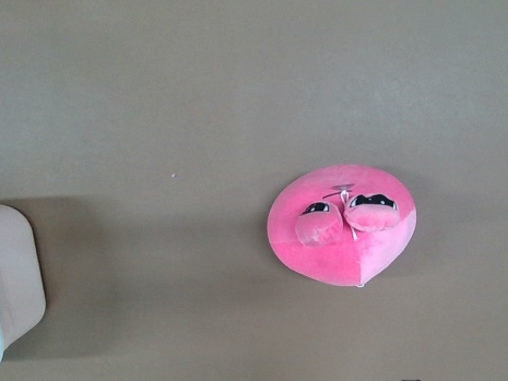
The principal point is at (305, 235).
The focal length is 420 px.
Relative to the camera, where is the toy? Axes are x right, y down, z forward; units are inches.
[1.5, -0.5, 17.5]

